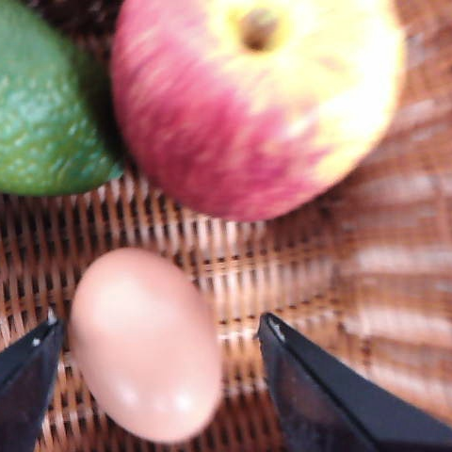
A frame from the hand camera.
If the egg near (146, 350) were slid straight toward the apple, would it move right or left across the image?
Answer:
Right.
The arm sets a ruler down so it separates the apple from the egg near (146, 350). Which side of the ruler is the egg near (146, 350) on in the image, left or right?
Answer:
Left.
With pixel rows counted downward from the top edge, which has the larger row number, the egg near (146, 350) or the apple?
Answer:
The egg.
